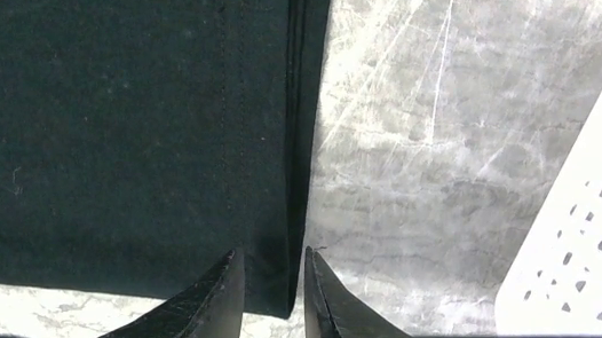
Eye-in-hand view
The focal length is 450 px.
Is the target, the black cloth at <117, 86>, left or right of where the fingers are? Aligning the TCP with the black cloth at <117, 86> requires a shift to the left.
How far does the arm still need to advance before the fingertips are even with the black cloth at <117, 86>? The approach-axis offset between the TCP and the black cloth at <117, 86> is 0.05 m.
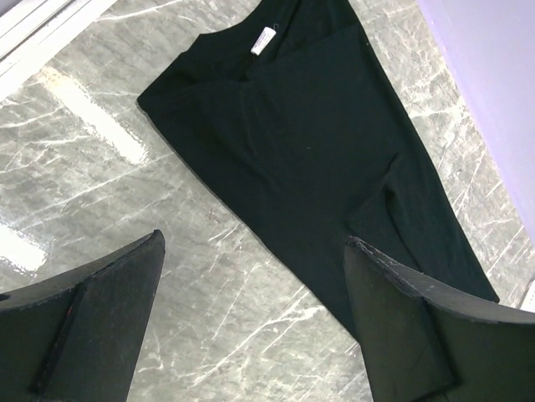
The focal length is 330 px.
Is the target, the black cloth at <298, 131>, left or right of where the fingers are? Aligning the TCP with the black cloth at <298, 131> requires a shift to the right.
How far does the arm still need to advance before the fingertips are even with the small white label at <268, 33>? The approach-axis offset between the TCP and the small white label at <268, 33> is 0.29 m.
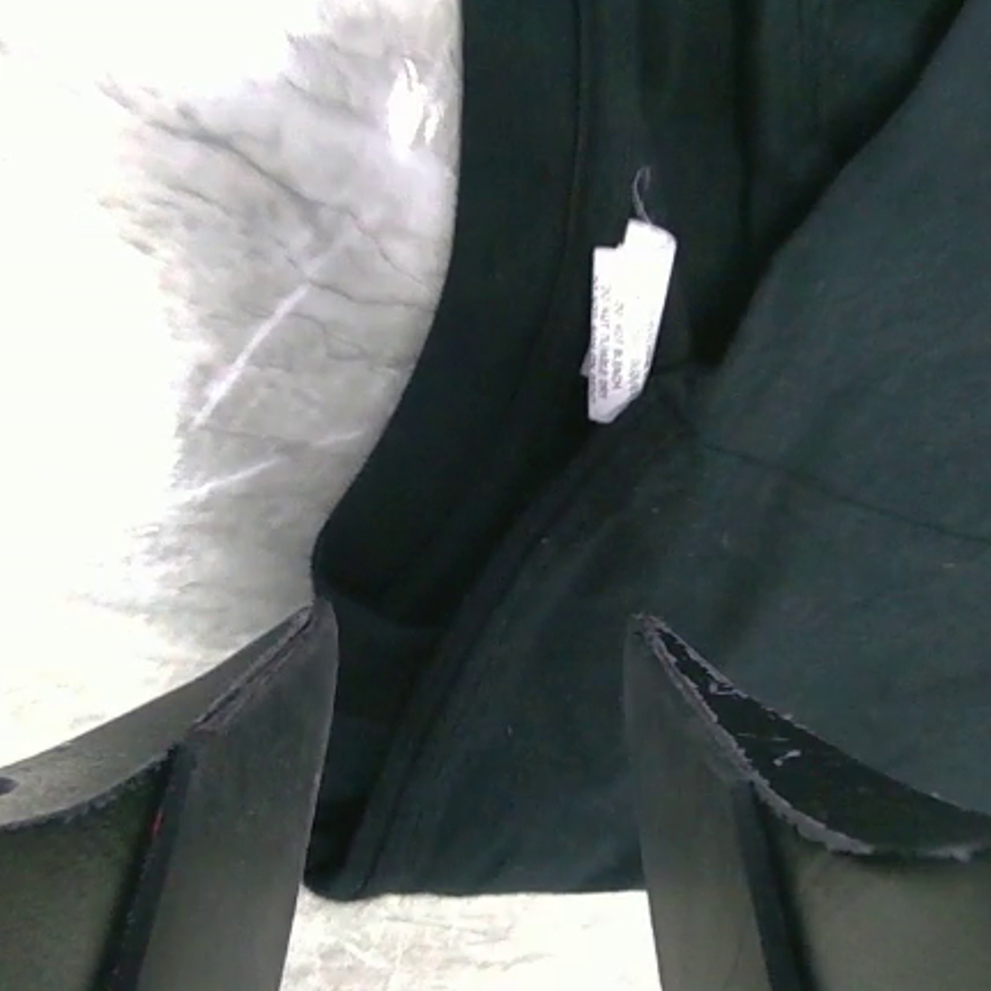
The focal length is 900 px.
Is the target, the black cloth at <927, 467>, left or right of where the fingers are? Aligning the TCP with the black cloth at <927, 467> requires a shift to the right.
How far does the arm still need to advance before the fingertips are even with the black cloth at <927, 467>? The approach-axis offset between the TCP and the black cloth at <927, 467> is 0.04 m.
